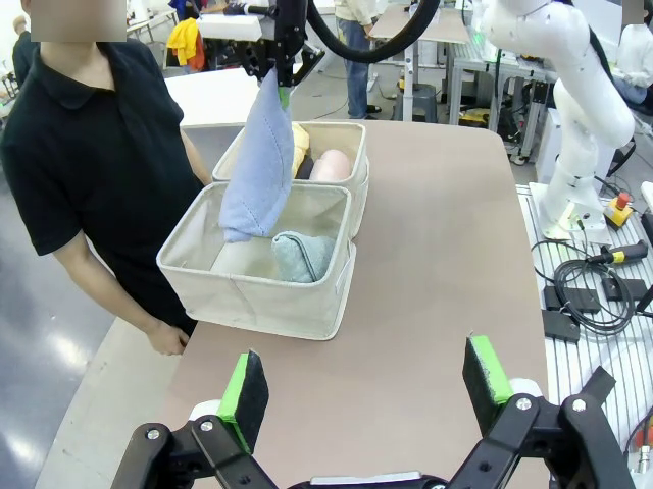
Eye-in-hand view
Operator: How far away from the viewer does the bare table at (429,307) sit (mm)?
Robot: 602 mm.
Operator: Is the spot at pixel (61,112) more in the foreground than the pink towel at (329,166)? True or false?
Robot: True.
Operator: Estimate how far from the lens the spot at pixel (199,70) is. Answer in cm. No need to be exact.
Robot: Roughly 344 cm from the viewpoint.
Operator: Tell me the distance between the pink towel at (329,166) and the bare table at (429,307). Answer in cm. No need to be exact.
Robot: ~36 cm
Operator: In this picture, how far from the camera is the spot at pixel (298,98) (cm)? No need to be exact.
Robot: The camera is 339 cm from the spot at pixel (298,98).
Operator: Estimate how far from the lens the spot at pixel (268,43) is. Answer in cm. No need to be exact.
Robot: Looks like 42 cm.
